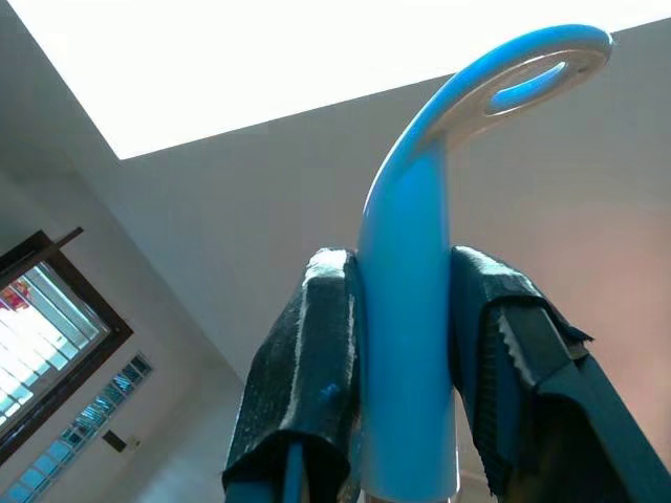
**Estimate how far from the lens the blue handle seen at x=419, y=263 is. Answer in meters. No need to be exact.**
Looks like 0.08 m.

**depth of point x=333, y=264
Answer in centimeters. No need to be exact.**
That's 7 cm.

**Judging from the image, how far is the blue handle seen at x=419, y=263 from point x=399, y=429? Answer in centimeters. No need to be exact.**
Approximately 3 cm.

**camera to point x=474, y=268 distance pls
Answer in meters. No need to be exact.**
The camera is 0.07 m from point x=474, y=268.

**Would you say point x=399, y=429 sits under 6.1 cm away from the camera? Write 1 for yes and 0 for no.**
0

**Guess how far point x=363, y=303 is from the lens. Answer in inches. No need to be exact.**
3 in or so.

